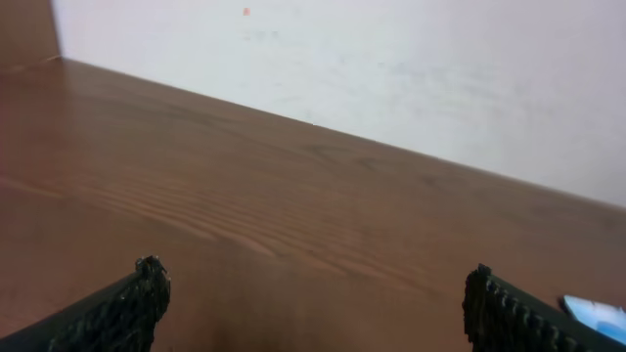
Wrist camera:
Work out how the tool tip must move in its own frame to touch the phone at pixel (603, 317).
Right: 12.3 inches; down: 8.5 inches; forward: 6.7 inches
